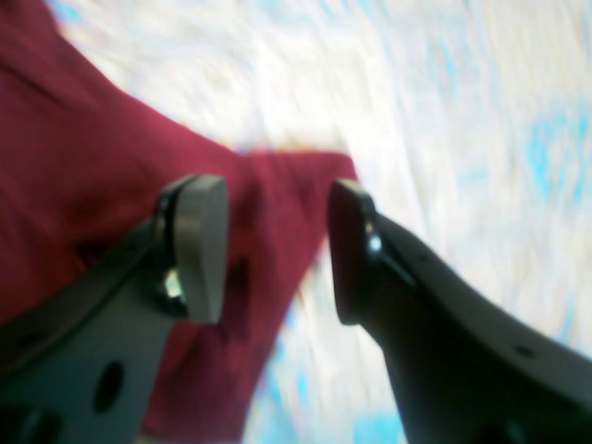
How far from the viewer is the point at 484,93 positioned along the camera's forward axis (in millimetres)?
242

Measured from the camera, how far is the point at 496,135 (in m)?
0.237

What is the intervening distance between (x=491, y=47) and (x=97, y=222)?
28.5 centimetres

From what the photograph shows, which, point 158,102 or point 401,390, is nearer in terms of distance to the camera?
point 401,390

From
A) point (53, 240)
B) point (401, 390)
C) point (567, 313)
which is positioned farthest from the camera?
point (567, 313)

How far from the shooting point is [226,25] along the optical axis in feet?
0.711

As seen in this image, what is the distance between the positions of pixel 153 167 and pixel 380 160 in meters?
0.139

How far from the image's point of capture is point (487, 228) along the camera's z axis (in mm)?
223

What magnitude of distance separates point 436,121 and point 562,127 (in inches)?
3.70

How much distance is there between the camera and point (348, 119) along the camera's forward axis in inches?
8.68

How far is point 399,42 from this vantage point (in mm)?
237

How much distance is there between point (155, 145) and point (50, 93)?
66 mm

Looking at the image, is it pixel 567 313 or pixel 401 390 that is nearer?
pixel 401 390

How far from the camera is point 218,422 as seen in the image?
0.176m

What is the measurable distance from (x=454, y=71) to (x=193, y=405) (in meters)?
0.267

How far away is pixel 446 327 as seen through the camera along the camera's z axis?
0.204 ft

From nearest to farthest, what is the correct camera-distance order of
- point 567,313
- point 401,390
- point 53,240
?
point 401,390 → point 53,240 → point 567,313

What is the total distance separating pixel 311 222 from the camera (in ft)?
0.667

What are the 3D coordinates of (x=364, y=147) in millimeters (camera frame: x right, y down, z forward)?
(43, -47, 219)

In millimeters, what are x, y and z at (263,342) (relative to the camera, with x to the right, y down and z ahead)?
(-18, 67, 186)

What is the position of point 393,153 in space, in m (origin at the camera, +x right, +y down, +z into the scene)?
(0.062, -0.044, 0.222)

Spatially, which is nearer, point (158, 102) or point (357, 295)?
point (357, 295)

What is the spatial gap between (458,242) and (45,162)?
247 millimetres
